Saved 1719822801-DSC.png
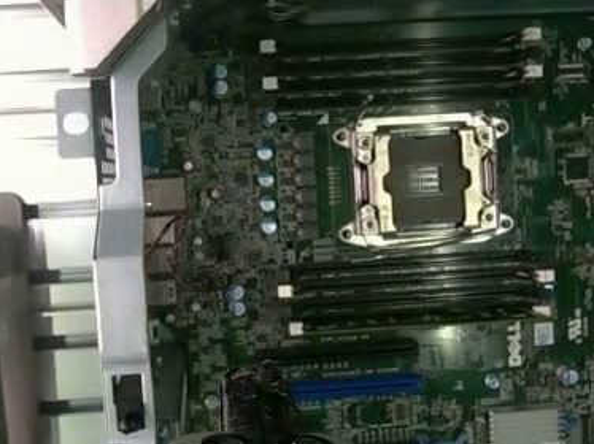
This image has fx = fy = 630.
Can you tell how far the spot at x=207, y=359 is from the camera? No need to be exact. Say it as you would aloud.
fourteen inches
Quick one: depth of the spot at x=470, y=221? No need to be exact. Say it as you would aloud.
fifteen inches
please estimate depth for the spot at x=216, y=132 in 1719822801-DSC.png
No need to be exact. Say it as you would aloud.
fourteen inches
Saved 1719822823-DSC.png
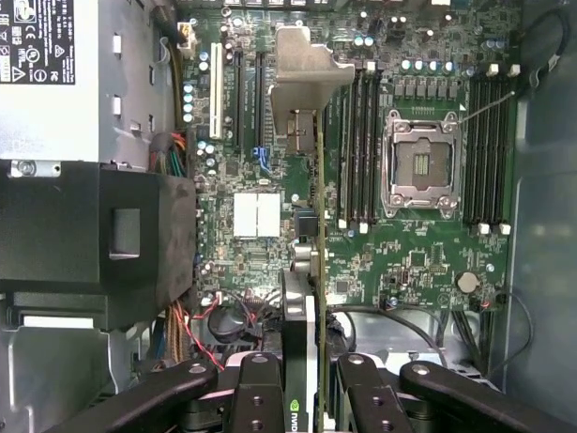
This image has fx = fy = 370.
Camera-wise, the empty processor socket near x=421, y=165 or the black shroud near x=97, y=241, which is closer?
the black shroud
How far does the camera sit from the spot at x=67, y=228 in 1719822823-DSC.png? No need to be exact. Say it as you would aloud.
eight inches
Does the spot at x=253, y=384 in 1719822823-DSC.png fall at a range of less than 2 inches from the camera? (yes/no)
no
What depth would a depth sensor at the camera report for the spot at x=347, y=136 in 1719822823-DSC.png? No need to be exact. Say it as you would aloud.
fourteen inches
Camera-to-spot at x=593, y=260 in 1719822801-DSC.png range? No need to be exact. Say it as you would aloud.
fifteen inches
